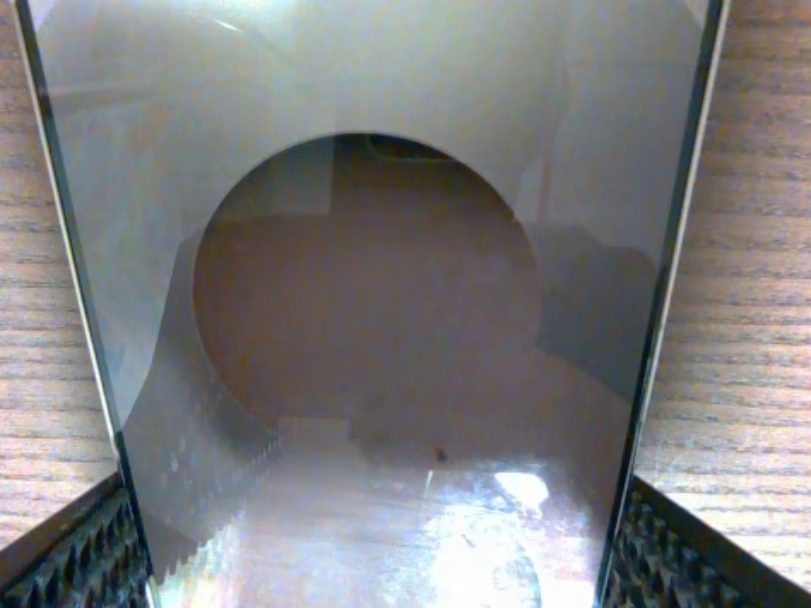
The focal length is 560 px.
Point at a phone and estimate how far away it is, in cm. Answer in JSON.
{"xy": [373, 180], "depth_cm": 7.1}
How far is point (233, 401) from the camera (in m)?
0.083
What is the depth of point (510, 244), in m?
0.074
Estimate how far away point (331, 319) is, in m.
0.079
